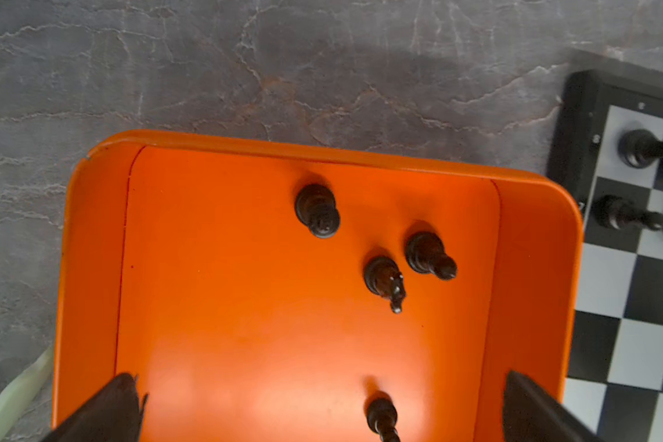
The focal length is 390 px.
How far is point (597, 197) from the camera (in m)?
0.193
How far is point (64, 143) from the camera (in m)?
0.178
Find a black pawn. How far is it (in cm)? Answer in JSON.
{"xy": [614, 212], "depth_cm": 18.8}
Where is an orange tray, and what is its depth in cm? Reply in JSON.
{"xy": [208, 299], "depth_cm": 18.7}
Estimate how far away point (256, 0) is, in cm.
18.4
